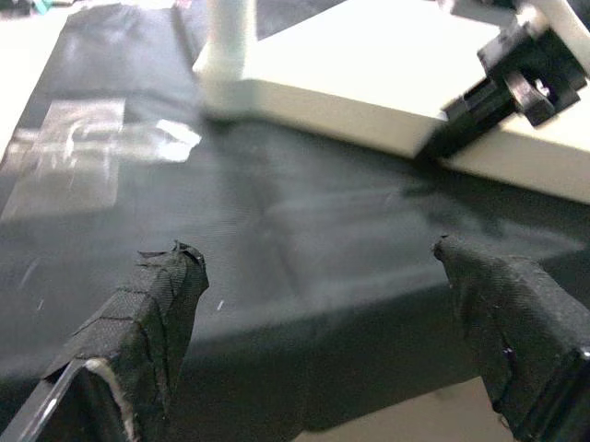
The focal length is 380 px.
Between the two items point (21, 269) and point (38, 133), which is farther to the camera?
point (38, 133)

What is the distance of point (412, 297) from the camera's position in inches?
8.66

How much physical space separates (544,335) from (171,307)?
0.070 m

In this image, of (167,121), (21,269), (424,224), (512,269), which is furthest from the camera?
(167,121)

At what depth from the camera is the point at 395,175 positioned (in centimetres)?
29.5

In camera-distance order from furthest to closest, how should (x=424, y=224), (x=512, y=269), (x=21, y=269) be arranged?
(x=424, y=224)
(x=21, y=269)
(x=512, y=269)

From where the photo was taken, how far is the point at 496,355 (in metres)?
0.076

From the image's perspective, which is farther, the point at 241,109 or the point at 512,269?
the point at 241,109

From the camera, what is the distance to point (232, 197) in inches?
10.41

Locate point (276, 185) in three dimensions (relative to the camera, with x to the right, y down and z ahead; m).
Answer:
(-0.015, -0.029, 0.277)

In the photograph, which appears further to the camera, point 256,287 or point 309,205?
point 309,205

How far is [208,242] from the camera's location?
23.2 cm

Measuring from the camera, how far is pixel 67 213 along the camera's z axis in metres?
0.240

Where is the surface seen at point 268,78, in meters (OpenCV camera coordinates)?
(-0.024, -0.126, 0.321)

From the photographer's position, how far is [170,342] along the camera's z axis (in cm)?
7.8

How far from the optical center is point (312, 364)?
0.211 metres

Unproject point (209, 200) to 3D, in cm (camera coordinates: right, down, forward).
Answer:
(-6.0, -1.7, 25.9)

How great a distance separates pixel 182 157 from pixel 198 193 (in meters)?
0.045

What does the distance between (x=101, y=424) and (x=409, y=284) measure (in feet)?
0.624

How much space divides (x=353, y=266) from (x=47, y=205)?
7.91 inches

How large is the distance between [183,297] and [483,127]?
245 mm

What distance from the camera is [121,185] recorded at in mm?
261

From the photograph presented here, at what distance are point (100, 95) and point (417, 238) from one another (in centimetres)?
30.9
